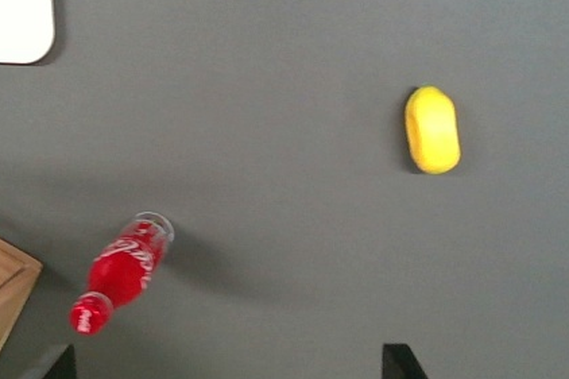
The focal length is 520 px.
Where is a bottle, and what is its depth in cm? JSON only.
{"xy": [122, 270], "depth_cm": 46.1}
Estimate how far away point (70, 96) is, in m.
0.544
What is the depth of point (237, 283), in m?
0.590
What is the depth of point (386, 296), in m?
0.581
